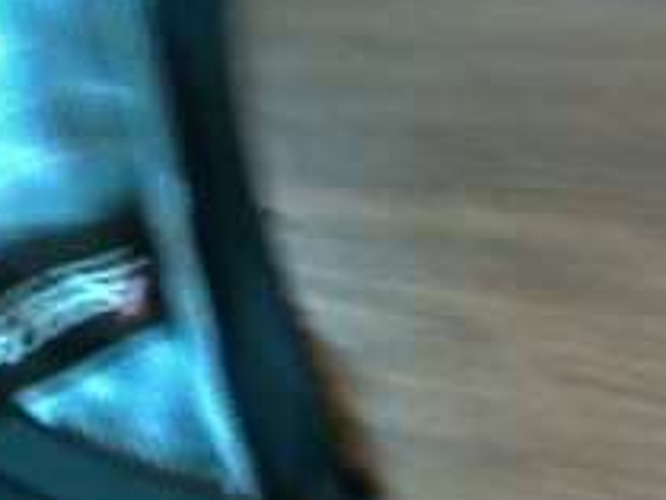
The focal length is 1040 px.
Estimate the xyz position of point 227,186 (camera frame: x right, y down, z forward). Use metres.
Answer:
(-0.021, -0.012, 0.205)

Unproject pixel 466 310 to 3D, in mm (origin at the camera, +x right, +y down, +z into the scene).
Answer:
(25, 12, 222)

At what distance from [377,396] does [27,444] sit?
7.8 cm

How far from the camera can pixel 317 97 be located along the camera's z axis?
19.9cm

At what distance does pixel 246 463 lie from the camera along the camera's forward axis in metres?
0.231

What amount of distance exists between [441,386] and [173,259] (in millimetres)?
64

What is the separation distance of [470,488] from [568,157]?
0.260 feet

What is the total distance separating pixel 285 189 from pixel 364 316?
0.109 ft

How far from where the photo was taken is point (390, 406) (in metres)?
0.232

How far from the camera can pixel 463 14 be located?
194 millimetres

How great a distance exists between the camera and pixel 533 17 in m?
0.195

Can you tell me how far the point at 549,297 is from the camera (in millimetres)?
221

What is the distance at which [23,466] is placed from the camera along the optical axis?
22.8cm

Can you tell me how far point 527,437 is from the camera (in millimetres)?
237

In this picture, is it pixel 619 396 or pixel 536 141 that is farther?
pixel 619 396

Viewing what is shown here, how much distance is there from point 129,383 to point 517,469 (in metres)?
0.086

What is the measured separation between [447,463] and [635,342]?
4.6 cm

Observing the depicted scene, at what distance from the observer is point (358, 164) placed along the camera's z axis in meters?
0.206

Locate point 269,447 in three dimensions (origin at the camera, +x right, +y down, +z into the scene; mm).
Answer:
(-14, 43, 230)
